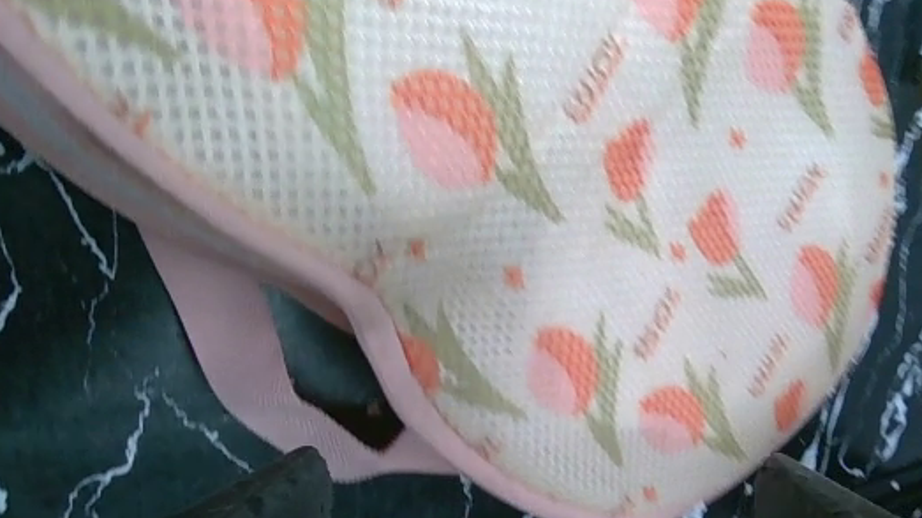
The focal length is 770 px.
Do you need to move left to be aligned with the pink strap at <221, 302>? Yes or no?
Yes

Follow the gripper's pointing line: does it get within 4 centimetres of the bag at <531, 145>? Yes or no?
Yes

If the gripper moves 9 centimetres in the direction it points, is it still short of the pink strap at <221, 302>, or not? Yes or no?
No

